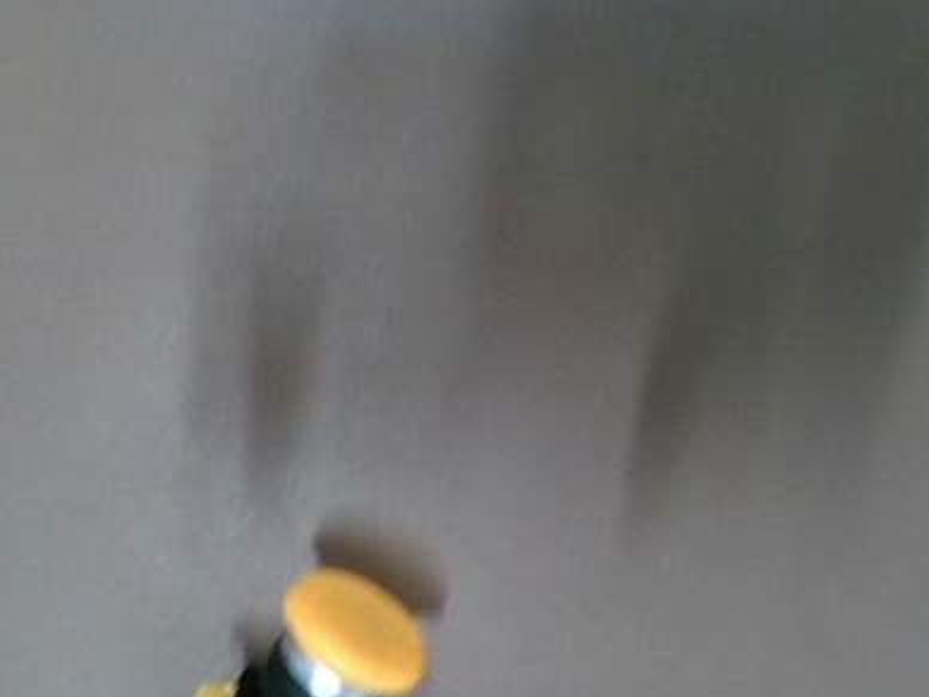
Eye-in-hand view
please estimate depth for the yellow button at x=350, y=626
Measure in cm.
Somewhere near 21.7 cm.
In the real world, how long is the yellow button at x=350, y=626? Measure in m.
0.037 m end to end.
